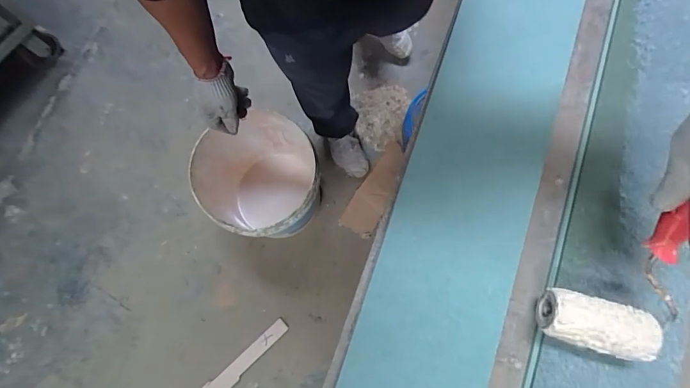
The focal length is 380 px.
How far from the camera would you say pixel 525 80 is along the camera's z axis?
490mm

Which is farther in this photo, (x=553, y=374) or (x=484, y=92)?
(x=484, y=92)

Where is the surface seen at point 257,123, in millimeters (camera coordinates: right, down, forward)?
(-264, -211, 1148)

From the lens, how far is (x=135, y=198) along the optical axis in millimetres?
1297

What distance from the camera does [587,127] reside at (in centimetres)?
50.2

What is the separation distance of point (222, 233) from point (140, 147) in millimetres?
448

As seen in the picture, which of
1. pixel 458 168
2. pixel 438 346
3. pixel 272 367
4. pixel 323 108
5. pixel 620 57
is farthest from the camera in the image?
pixel 272 367

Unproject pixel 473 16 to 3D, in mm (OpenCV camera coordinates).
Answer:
(173, -238, 511)

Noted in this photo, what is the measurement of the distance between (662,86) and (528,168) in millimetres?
229

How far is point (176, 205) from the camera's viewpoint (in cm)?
129.5

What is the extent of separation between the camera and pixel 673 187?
0.345 meters

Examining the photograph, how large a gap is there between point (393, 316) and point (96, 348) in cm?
109.6

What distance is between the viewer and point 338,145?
1.222 metres

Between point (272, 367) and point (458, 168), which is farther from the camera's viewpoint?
point (272, 367)

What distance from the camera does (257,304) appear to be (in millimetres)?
1160

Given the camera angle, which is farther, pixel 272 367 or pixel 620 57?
pixel 272 367

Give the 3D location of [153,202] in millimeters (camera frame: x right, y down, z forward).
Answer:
(-641, 29, 1277)

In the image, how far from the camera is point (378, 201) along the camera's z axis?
4.055ft

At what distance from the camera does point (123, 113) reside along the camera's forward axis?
1.346m

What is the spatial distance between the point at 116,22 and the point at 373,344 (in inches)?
63.29

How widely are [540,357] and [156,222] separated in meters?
1.175

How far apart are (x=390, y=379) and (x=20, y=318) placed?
4.291ft

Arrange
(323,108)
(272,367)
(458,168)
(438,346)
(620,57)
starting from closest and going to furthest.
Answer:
1. (438,346)
2. (458,168)
3. (620,57)
4. (323,108)
5. (272,367)
